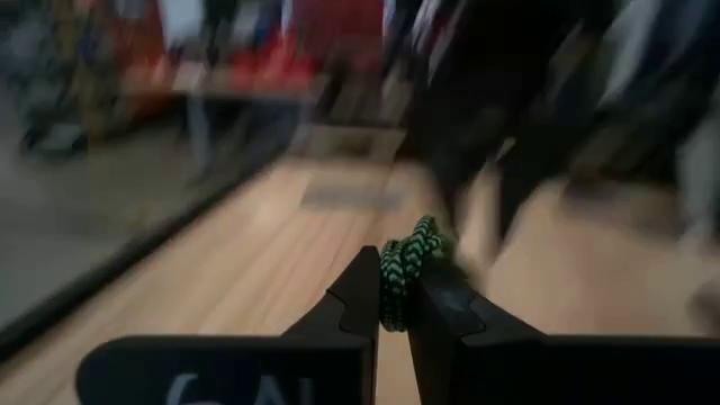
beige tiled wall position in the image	Beige tiled wall not visible
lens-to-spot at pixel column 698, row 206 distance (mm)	566
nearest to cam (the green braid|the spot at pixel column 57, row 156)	green braid
